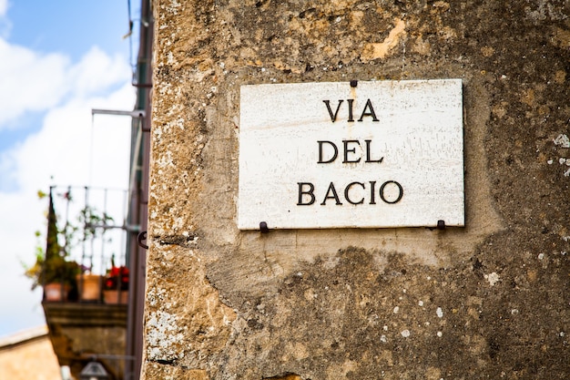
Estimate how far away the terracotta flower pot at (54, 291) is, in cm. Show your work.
Endpoints: (43, 290), (68, 290)
Physical span ≈ 24.6 cm
Span in pixels = 68 − 43 = 25 px
Focal length ≈ 870 px
Distance from the camera = focal length × physical span ÷ span in pixels = 870 × 24.6 ÷ 25 = 856.1 cm
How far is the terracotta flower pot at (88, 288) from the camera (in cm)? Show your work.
Endpoints: (89, 272), (89, 301)
Physical span ≈ 28.3 cm
Span in pixels = 301 − 272 = 29 px
Distance from the camera = focal length × physical span ÷ span in pixels = 870 × 28.3 ÷ 29 = 849.0 cm
